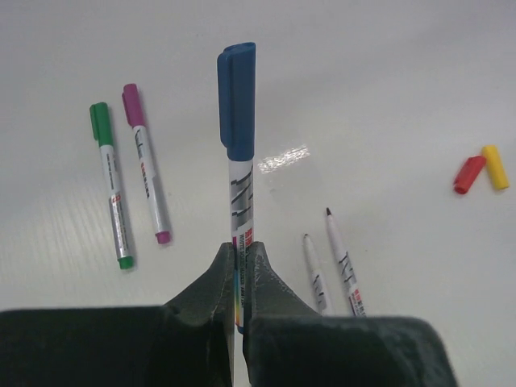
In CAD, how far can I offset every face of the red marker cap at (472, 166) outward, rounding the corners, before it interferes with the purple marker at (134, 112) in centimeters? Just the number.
25.0
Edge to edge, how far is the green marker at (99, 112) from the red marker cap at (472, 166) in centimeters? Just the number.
27.8
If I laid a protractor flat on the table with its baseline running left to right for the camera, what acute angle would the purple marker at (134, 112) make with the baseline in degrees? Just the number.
72
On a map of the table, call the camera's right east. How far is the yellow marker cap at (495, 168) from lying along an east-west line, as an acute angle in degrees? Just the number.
83
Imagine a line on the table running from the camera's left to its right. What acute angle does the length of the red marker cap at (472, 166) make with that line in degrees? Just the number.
48
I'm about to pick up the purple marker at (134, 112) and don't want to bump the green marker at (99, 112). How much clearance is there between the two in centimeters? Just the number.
1.3
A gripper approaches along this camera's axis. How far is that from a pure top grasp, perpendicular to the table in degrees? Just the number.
19
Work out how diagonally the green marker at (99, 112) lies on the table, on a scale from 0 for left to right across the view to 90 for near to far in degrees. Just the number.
74
